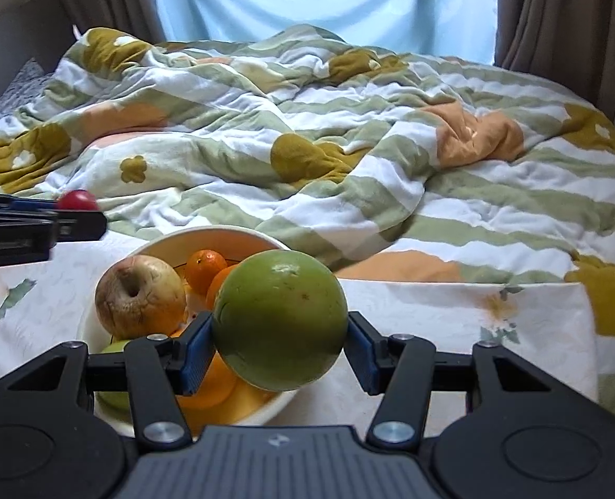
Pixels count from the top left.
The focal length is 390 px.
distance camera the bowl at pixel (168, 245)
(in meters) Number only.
0.335
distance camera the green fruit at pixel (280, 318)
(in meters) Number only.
0.113
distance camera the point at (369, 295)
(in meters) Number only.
0.335
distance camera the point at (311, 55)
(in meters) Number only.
0.992
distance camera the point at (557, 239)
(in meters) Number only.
0.534
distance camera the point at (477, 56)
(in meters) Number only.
1.182
